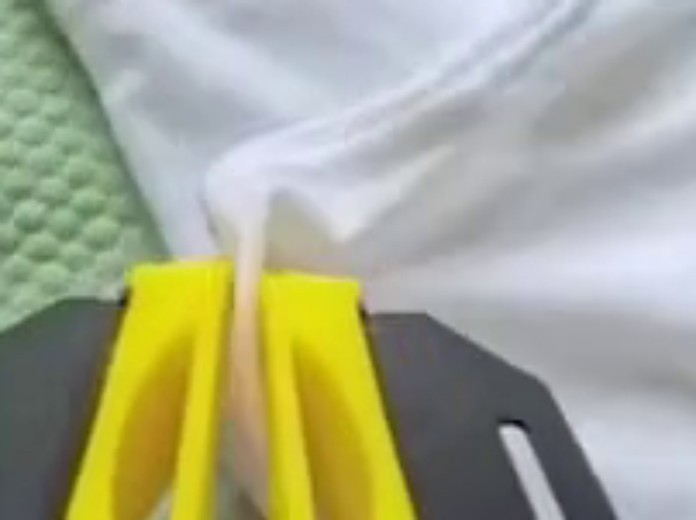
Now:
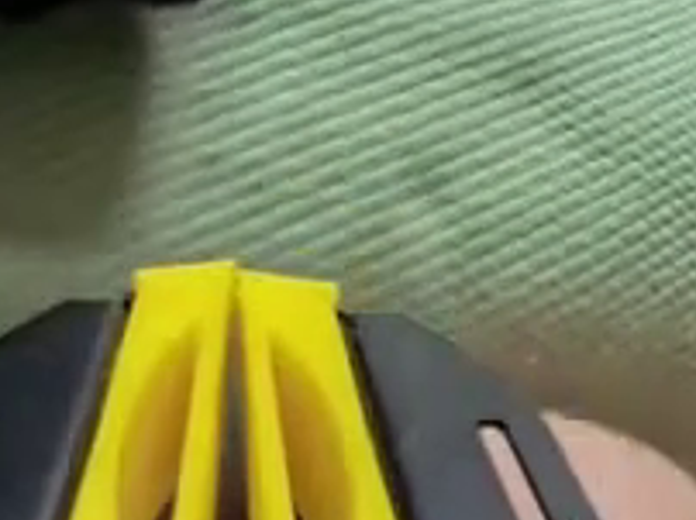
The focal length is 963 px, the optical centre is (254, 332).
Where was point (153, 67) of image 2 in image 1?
out of view
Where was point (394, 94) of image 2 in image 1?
out of view
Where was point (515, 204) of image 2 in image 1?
out of view
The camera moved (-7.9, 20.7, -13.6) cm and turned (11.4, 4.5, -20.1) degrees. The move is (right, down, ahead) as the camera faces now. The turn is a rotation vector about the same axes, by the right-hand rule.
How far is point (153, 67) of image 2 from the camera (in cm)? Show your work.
Same point in image 1: out of view, so can't triangulate
Depth by eye ~ 28.7 cm
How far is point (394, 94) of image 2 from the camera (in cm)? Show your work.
Same point in image 1: out of view, so can't triangulate
Depth by eye ~ 30.9 cm
